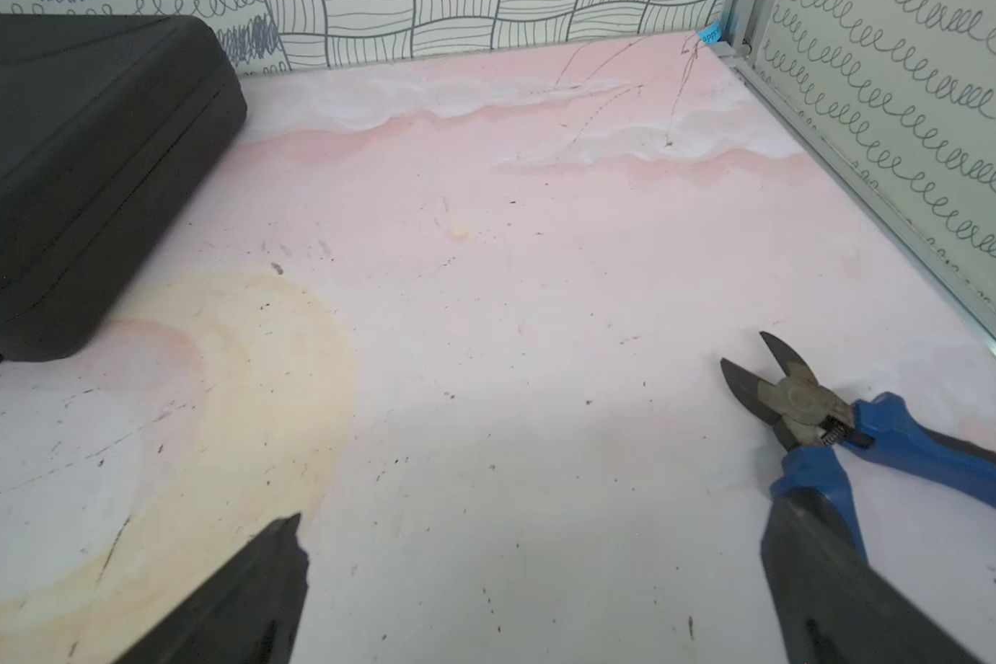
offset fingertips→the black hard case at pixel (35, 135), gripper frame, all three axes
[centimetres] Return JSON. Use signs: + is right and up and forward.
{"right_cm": -20.3, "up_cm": 4.3, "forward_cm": 13.3}
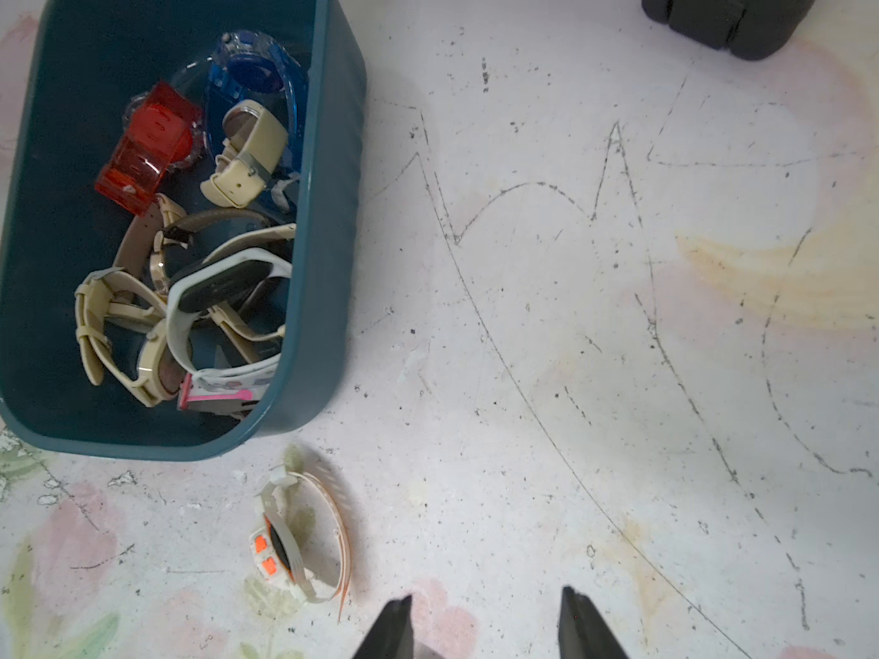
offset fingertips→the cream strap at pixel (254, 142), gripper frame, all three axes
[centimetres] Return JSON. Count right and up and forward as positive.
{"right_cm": -11.2, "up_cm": 8.9, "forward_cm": 17.0}
